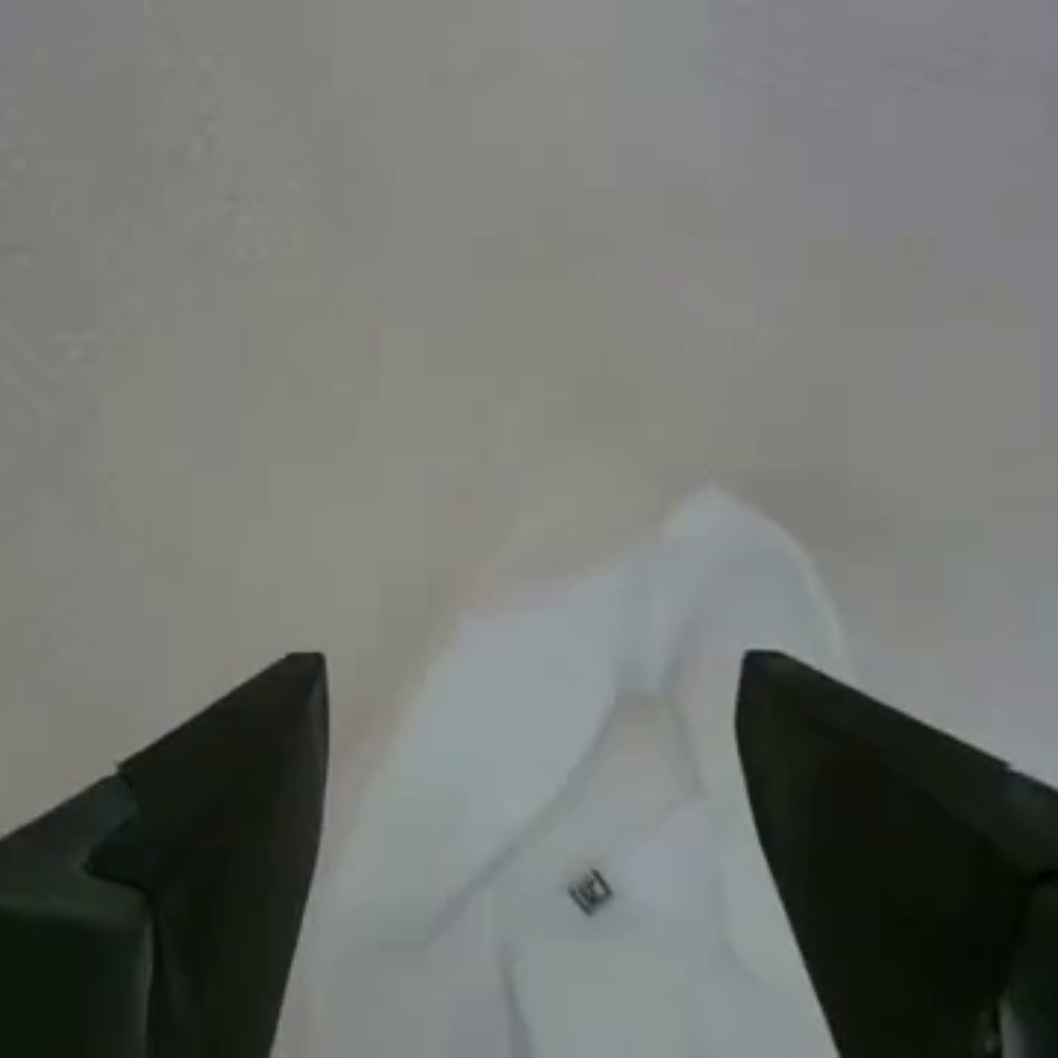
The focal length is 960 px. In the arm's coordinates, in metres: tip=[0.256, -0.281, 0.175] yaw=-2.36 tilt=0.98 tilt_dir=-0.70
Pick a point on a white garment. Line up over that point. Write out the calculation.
White garment: at (603, 824)
Spot straight below the gripper: (560, 951)
Offset right in the picture ≈ 0.012 m
Offset up in the picture ≈ 0.025 m
Picture right, in the arm's axes = (cos(yaw), sin(yaw)) = (cos(-2.36), sin(-2.36)) = (-0.710, -0.704)
Picture up, in the arm's axes = (-sin(yaw), cos(yaw)) = (0.704, -0.710)
Move = offset right · picture right + offset up · picture up = 0.012 · (-0.710, -0.704) + 0.025 · (0.704, -0.710) = (0.009, -0.026) m
Target = tip + move = (0.256, -0.281) + (0.009, -0.026) = (0.265, -0.307) m
Distance to move = √(0.009² + (-0.026)²) = 0.028 m
Lined up already (within 0.02 m)? 0.028 ≥ 0.02, so no
